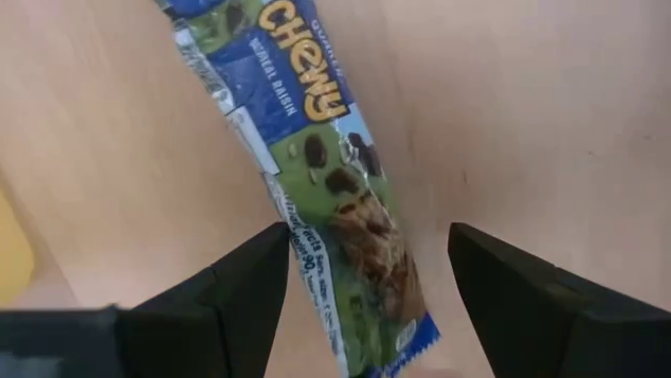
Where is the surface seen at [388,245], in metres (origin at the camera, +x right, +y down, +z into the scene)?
(0.015, 0.016, 0.096)

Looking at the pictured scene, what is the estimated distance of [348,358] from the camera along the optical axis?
0.328 ft

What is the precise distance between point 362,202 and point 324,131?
2.1 cm

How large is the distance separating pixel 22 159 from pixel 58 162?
0.013 m

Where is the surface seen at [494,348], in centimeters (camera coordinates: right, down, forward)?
(3.8, 3.8, 8.1)

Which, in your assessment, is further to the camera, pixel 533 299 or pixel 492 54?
pixel 492 54

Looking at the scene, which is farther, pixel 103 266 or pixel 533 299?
pixel 103 266

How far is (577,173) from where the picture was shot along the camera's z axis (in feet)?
0.359

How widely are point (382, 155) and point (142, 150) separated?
0.083 metres

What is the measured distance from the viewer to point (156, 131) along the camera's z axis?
11.6cm

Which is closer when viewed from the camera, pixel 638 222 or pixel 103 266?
pixel 638 222

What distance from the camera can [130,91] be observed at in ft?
0.370

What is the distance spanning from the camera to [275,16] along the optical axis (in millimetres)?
85

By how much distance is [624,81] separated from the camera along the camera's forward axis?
101 millimetres

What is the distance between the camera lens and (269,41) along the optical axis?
0.084 metres

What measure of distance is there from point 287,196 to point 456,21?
71 mm

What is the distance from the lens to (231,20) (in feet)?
0.274
